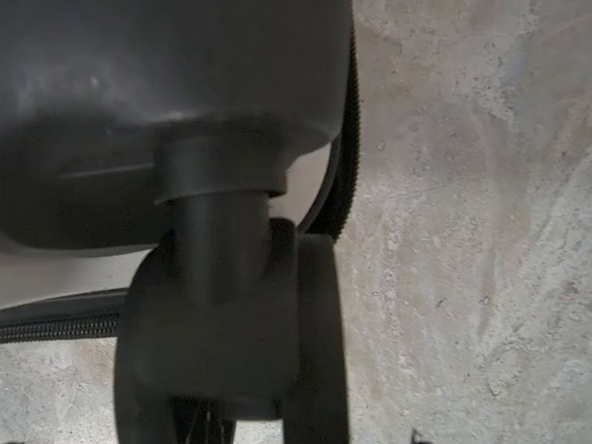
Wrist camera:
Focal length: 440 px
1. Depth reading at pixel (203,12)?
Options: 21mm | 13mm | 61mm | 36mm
61mm
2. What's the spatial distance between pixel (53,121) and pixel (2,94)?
9mm
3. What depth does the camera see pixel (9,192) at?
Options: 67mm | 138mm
67mm
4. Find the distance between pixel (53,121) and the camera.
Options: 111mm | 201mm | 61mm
61mm
